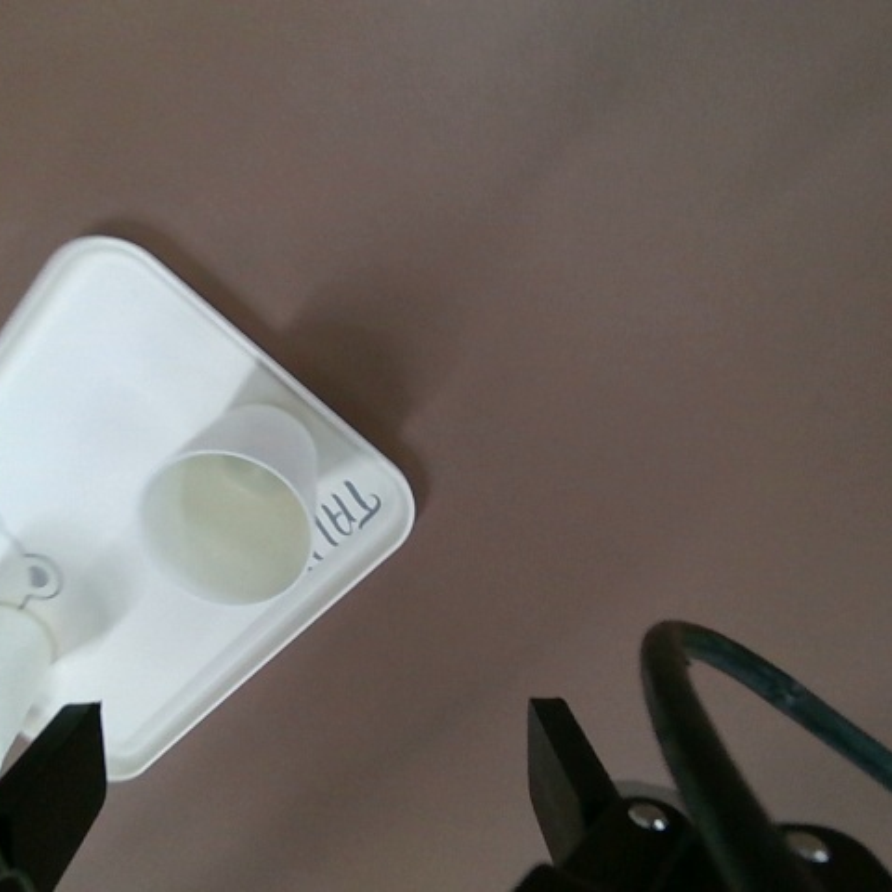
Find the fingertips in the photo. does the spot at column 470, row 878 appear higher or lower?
Lower.
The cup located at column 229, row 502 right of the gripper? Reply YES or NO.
NO.
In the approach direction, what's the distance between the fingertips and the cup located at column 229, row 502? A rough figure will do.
9 inches.
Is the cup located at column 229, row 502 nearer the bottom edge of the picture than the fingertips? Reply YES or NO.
NO.
